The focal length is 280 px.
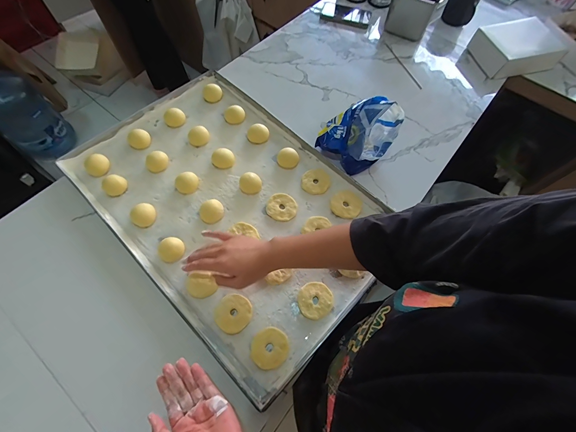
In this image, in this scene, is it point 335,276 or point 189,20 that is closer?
point 335,276

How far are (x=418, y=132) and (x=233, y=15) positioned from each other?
1012mm

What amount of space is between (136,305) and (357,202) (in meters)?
0.455

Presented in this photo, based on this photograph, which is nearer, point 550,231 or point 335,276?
point 550,231

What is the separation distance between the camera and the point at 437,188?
1074mm

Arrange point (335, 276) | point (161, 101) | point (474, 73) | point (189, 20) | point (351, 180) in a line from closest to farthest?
point (335, 276), point (351, 180), point (161, 101), point (474, 73), point (189, 20)

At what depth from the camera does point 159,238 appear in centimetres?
51.8

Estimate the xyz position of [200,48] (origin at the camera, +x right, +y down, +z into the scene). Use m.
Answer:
(-0.495, -0.944, 1.555)

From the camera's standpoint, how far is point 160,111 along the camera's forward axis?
0.637m

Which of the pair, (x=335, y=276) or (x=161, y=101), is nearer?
(x=335, y=276)

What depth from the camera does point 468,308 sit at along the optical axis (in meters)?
0.214

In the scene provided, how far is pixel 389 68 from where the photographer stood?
2.482 feet

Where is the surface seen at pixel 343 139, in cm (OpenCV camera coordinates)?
(11.5, -15.8, 56.8)

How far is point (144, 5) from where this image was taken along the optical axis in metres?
1.234

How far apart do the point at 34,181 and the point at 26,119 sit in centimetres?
41.4

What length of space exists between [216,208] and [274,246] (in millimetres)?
155

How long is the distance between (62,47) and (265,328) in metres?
2.022

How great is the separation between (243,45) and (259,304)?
123.8cm

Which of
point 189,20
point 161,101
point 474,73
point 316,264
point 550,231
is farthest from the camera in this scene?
point 189,20

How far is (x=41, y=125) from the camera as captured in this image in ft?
4.431

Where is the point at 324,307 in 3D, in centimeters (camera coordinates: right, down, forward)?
(6.2, 15.6, 46.9)

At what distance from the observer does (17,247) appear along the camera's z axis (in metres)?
0.515

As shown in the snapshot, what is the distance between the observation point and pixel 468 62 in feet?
2.587
